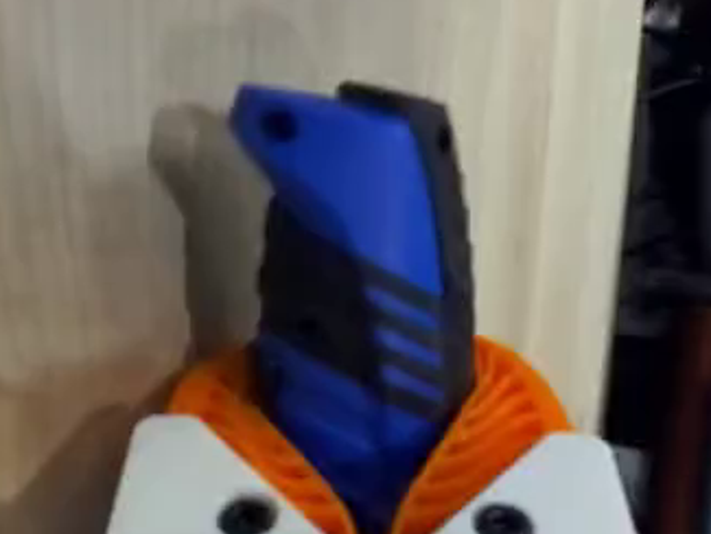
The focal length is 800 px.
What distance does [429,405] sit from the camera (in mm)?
152

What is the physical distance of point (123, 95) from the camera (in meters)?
0.148

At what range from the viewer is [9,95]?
13.2 centimetres

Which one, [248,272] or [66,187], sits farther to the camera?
[248,272]

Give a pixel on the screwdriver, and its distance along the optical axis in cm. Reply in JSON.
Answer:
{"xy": [357, 320], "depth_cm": 14.7}

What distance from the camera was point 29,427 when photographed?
0.140 m

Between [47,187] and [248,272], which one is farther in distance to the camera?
[248,272]

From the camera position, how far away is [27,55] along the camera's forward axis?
134 mm

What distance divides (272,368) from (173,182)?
0.042 metres

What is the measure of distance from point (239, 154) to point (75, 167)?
0.039 meters

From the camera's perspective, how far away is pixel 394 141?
0.489 ft

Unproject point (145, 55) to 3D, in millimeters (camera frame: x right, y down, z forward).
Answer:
(-39, -39, 151)

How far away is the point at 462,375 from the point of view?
15.6 cm

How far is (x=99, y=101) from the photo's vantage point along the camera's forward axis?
0.144 m

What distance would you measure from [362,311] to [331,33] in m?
0.083

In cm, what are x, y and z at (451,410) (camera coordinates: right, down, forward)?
(1.8, 2.8, 15.4)

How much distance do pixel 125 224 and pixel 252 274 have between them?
0.117 ft
